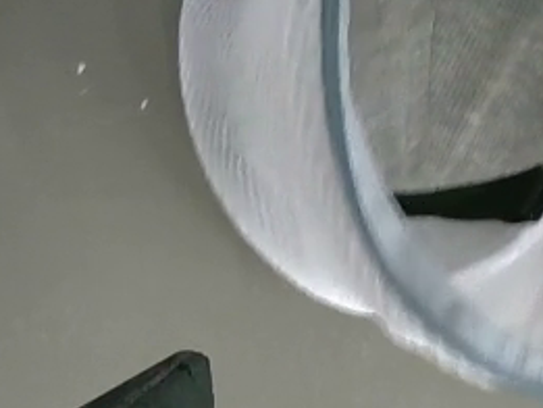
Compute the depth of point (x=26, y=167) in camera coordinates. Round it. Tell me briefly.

The camera depth at point (x=26, y=167) is 27 cm.

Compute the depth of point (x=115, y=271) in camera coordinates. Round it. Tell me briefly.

The camera depth at point (x=115, y=271) is 28 cm.

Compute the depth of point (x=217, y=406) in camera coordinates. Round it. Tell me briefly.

The camera depth at point (x=217, y=406) is 30 cm.

